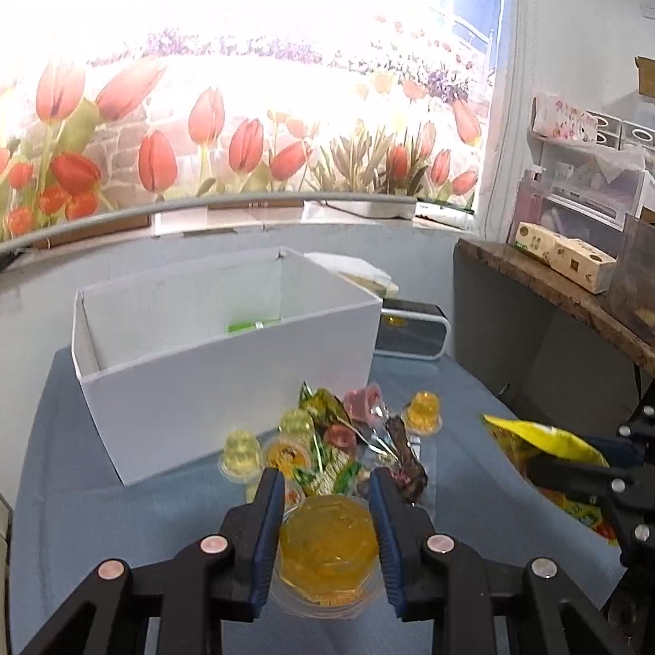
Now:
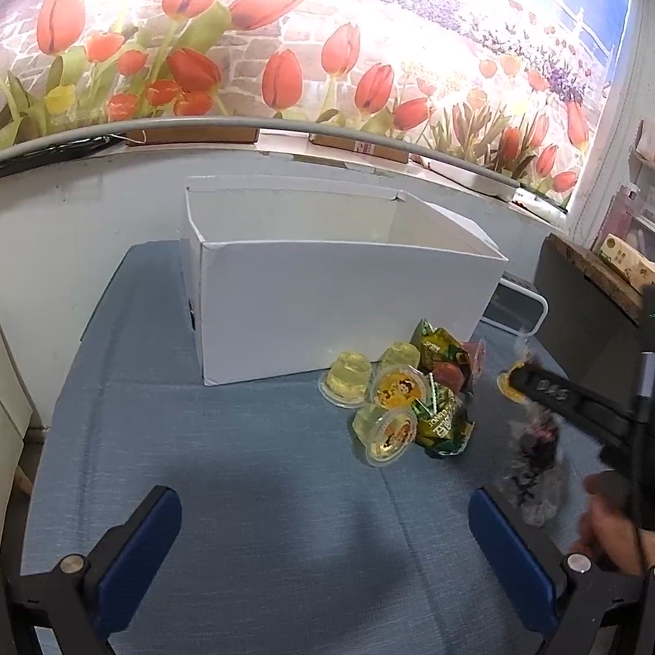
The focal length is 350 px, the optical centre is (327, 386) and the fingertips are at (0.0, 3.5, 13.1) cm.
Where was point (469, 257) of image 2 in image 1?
[338, 313]
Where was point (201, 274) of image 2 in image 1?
[87, 401]
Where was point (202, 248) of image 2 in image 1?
[80, 382]
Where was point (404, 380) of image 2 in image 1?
[286, 449]
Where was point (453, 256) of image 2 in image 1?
[322, 317]
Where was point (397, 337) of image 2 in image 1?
[286, 404]
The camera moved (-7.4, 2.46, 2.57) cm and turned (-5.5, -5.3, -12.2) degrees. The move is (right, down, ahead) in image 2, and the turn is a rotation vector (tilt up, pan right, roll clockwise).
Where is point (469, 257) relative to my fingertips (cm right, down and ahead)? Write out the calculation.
Match in image 1: (338, 313)
Lens distortion: too large to triangulate
Depth ~ 27.5 cm
Right of the camera ~ 12.5 cm
Down from the camera ~ -11.4 cm
From the fingertips = (right, down, depth) - fingertips = (12.5, -11.4, 27.5) - (0.0, 3.5, 13.1) = (12.5, -14.9, 14.4) cm
Between the fingers? no
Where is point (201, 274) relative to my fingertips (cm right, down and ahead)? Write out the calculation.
Match in image 1: (87, 401)
Lens distortion: too large to triangulate
Depth ~ 19.6 cm
Right of the camera ~ -7.7 cm
Down from the camera ~ -6.8 cm
From the fingertips = (right, down, depth) - fingertips = (-7.7, -6.8, 19.6) - (0.0, 3.5, 13.1) = (-7.7, -10.3, 6.5) cm
Between the fingers? no
